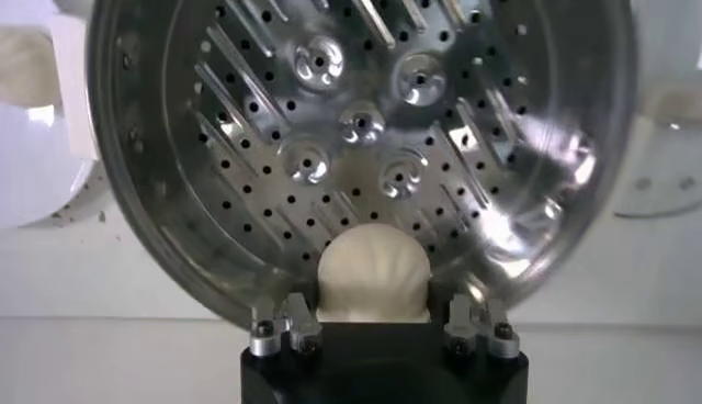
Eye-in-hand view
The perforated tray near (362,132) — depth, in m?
0.270 meters
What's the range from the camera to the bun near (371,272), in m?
0.225 meters
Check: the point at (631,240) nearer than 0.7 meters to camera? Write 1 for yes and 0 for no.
1
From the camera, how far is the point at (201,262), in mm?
239 millimeters
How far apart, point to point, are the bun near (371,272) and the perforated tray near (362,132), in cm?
10.7 centimeters
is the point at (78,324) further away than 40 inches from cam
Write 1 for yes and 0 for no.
0
